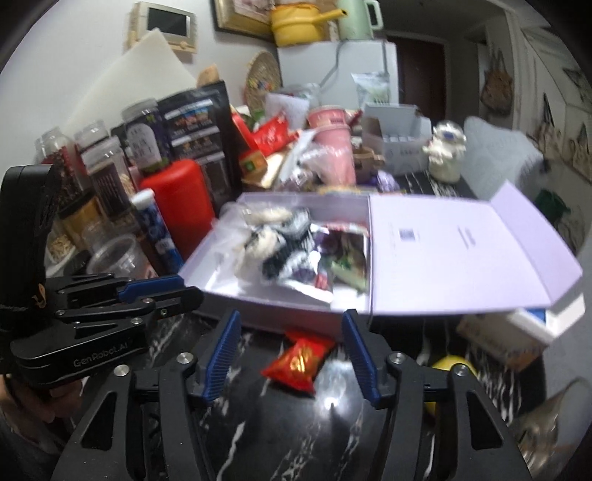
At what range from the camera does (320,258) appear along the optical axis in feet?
0.87

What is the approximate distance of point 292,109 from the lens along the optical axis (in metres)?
0.47

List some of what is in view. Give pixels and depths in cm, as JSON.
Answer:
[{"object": "glossy black tabletop", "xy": [329, 403], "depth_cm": 17.9}]

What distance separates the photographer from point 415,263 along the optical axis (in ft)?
0.70

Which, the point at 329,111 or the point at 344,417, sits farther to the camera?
the point at 329,111

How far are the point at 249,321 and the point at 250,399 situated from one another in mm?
89

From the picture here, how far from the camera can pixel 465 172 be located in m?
0.55

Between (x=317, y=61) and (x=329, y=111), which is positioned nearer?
(x=329, y=111)

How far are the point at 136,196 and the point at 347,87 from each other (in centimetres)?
91.4

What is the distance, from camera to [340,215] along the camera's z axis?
0.38 meters

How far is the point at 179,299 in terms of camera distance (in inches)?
5.70

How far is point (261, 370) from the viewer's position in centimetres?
21.4

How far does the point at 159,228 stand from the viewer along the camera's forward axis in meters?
0.28

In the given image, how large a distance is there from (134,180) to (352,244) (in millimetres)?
320

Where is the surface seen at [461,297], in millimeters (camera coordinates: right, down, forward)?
(159, 42, 166)

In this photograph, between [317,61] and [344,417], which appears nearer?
[344,417]

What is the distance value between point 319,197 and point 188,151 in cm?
24.3

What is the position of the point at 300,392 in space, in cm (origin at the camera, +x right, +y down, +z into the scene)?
(0.9, 13.6, 19.2)
